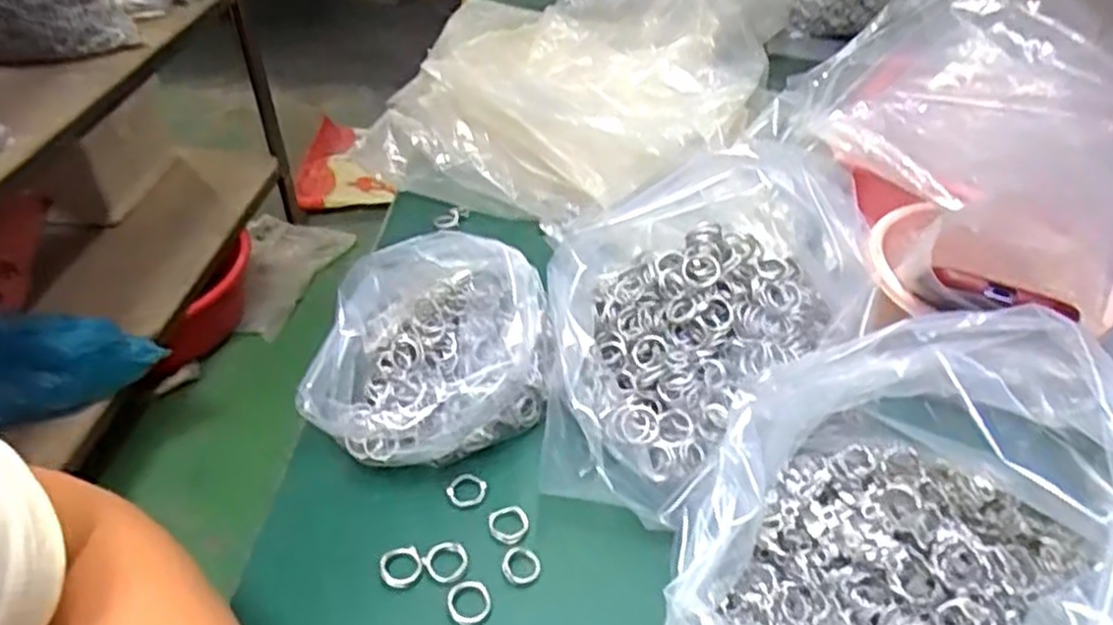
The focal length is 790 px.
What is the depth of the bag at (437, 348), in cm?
47.4
